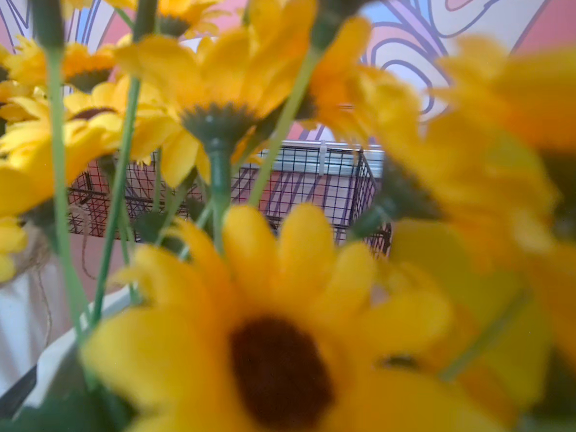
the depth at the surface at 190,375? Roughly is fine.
51 mm
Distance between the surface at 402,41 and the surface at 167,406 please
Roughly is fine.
415 mm
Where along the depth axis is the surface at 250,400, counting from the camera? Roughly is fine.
59 mm
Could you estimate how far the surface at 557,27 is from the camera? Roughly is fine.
368 mm
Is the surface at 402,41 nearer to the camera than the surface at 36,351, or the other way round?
the surface at 36,351
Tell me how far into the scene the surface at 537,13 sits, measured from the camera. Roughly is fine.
365 mm
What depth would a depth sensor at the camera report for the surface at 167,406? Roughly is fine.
48 mm
